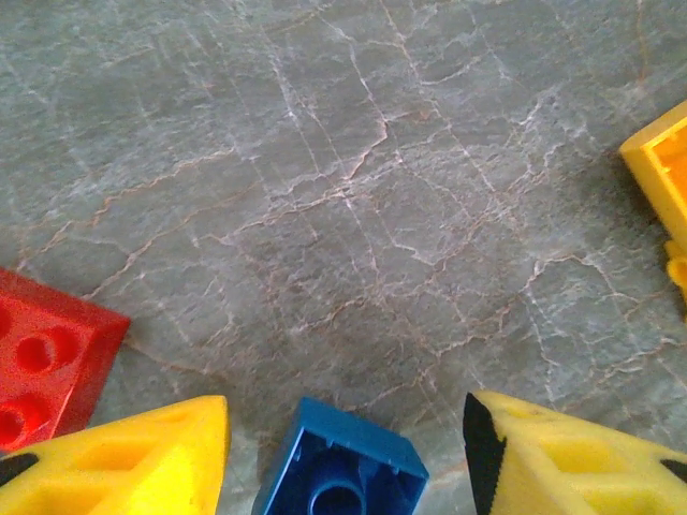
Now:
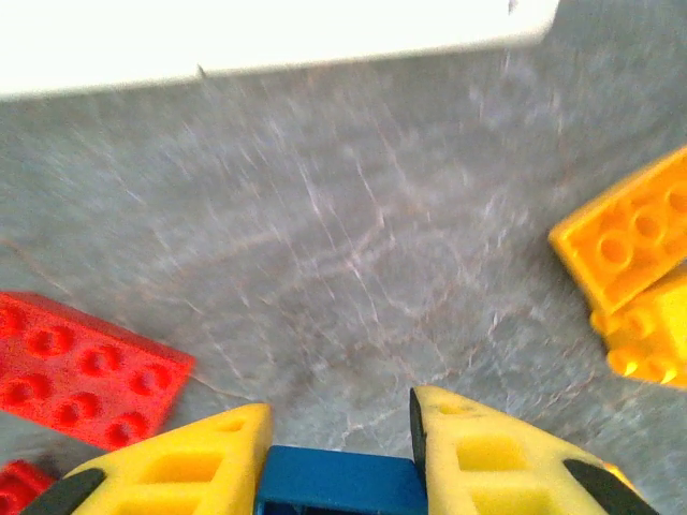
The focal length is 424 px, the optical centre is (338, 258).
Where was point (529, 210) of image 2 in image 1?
[589, 120]
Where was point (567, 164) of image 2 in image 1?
[645, 54]
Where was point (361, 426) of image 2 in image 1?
[353, 408]
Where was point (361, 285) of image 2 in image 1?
[354, 221]
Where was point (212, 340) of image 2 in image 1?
[150, 295]
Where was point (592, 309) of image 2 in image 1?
[669, 256]
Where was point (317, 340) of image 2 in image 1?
[293, 295]
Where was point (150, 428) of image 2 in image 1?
[56, 415]
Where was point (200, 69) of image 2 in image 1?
out of view
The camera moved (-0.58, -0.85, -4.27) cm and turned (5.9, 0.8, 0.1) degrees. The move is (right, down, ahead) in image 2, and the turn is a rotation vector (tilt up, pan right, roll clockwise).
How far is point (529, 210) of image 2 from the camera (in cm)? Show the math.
Match in image 1: (589, 120)
Lens distortion: small
Corrected for the turn = (589, 120) rotated by (-5.9, -0.8, -0.1) degrees = (574, 167)
Disparity in x = 574 - 529 = 45 px
Pixels from centre = 574 - 338 = 236 px
Depth = (focal length * move right - pixels from centre * move ahead) / disparity = (424 * (-0.58) - 236 * (-4.27)) / 45 = (-245.92 - (-1007.72)) / 45 = 761.8 / 45 = 16.9 cm
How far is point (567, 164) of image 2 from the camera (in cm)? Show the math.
Match in image 1: (645, 54)
Lens distortion: small
Corrected for the turn = (645, 54) rotated by (-5.9, -0.8, -0.1) degrees = (623, 107)
Disparity in y = 107 - 164 = -57 px
Pixels from centre = 107 - 258 = -151 px
Depth = (focal length * move down - pixels from centre * move ahead) / disparity = (424 * (-0.85) - (-151) * (-4.27)) / (-57) = (-360.4 - 644.77) / (-57) = -1005.17 / (-57) = 17.6 cm
